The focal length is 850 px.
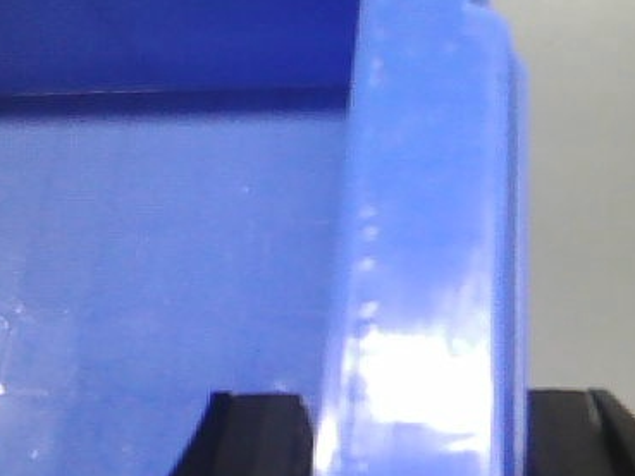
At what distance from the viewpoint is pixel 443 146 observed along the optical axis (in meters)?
0.101

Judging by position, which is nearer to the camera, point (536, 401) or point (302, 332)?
point (536, 401)

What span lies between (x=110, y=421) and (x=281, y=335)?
61 mm

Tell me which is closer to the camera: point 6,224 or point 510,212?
point 510,212

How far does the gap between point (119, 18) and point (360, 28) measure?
0.571 feet

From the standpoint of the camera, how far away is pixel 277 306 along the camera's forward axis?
30.0 cm

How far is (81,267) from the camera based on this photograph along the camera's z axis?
11.95 inches

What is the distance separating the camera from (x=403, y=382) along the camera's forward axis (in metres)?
0.091

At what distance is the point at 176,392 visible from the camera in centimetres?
28.4

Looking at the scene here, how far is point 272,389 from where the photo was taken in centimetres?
28.6

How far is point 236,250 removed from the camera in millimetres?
305

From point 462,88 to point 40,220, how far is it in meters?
0.243

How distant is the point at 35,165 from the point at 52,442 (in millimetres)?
109

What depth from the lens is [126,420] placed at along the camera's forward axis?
0.284m

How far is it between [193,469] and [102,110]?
251 mm

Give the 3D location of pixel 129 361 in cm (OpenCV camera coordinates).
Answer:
(-6.1, 4.1, 28.8)

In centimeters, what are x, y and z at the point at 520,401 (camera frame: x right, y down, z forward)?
(2.3, 1.8, 9.4)

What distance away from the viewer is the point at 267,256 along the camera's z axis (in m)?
0.305

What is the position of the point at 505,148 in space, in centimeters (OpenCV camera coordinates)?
(2.3, -1.1, 10.0)

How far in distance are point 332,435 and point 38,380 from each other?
0.745 feet

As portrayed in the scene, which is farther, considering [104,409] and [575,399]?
[104,409]
